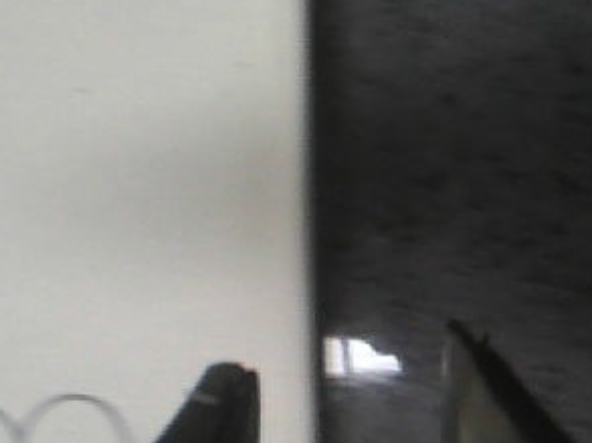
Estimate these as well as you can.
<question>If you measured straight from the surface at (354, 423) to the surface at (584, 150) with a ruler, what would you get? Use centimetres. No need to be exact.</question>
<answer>7 cm</answer>
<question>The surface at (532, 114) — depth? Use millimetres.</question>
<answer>192 mm</answer>
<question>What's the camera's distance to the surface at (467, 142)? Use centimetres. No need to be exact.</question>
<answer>19 cm</answer>
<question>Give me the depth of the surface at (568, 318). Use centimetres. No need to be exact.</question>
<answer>20 cm</answer>
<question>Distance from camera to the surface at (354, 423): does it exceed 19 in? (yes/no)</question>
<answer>No</answer>
